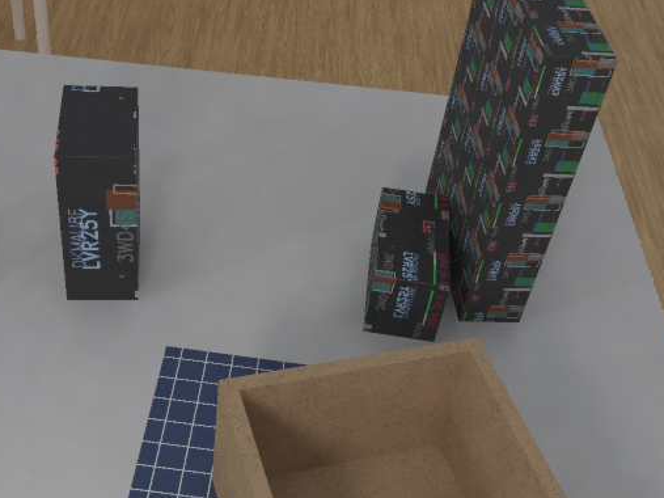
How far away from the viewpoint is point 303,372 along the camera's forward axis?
2.257 feet

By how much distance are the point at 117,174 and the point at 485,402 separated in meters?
0.34

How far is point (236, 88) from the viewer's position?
1.15 meters

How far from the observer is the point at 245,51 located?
2.75 metres

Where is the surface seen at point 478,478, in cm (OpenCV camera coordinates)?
(11.1, 17.4, 73.7)

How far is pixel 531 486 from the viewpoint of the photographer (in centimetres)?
65.9

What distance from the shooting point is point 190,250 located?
3.081ft

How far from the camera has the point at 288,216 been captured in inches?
39.13

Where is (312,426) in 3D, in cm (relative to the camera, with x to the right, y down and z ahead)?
(-1.5, 13.4, 72.8)

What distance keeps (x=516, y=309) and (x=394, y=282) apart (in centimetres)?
13.8

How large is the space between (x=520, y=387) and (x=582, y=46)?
304 millimetres

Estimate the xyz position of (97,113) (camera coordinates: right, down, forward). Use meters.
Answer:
(-0.196, -0.113, 0.809)

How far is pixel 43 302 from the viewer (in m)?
0.87

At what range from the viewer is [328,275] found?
0.94 meters

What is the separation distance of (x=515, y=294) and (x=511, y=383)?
8.3 centimetres

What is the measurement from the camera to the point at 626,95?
2.83 m
